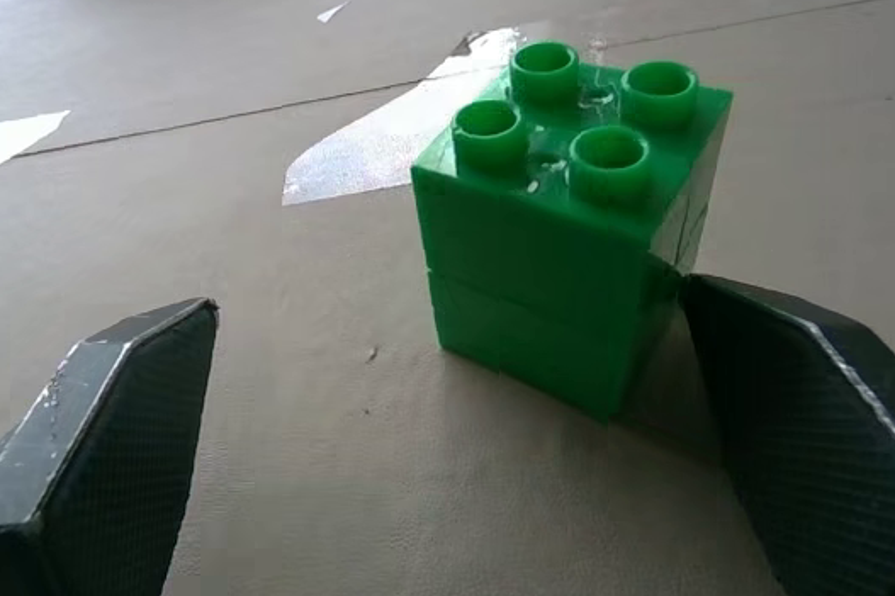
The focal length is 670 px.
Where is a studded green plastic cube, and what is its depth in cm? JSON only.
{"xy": [573, 218], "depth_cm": 7.9}
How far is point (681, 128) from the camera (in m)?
0.084
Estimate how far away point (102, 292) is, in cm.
14.4
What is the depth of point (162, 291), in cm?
14.0
